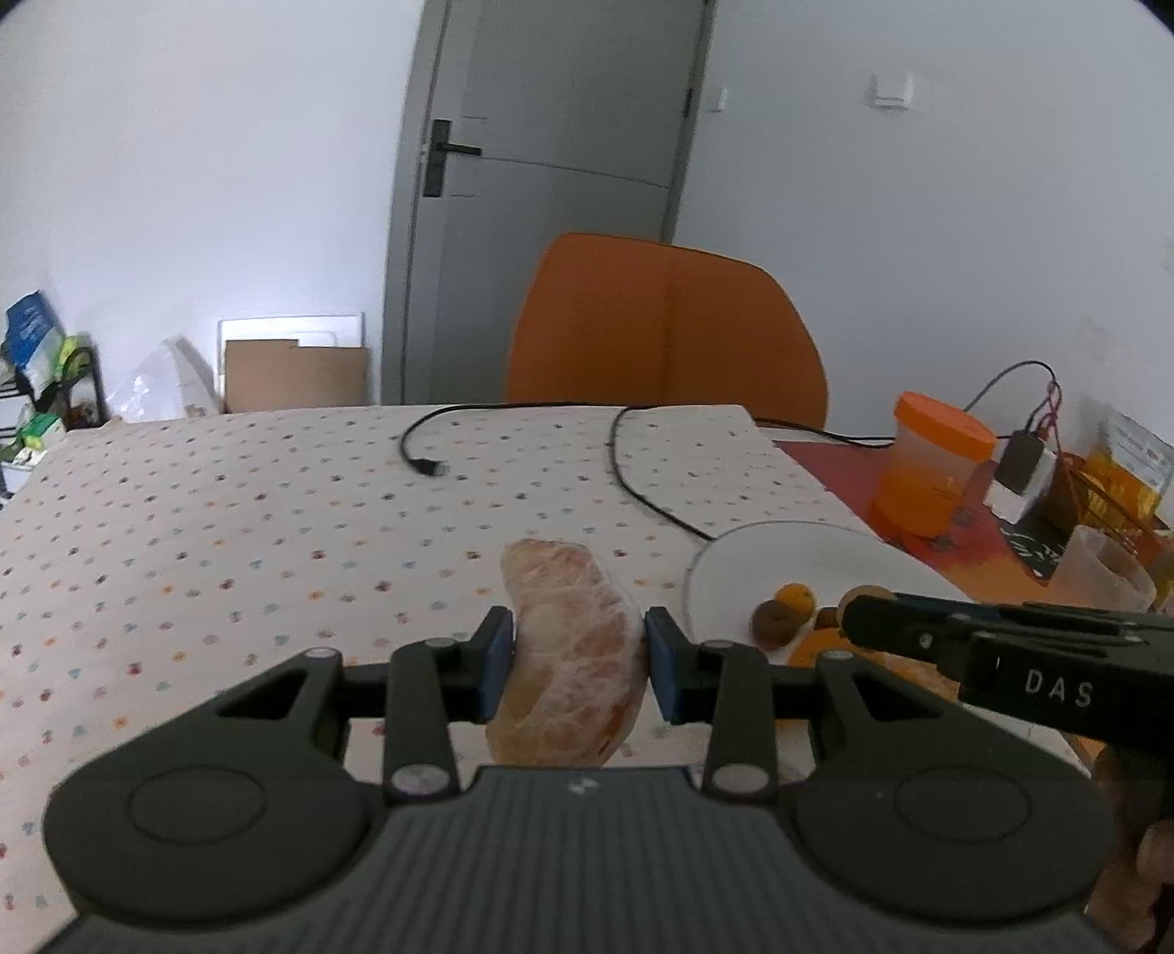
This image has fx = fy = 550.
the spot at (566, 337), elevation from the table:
27 millimeters
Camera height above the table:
196 millimeters
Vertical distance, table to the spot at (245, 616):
0 millimeters
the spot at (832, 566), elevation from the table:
24 millimeters
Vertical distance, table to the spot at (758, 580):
23 millimeters
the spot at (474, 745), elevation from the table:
0 millimeters
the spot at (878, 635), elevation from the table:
92 millimeters
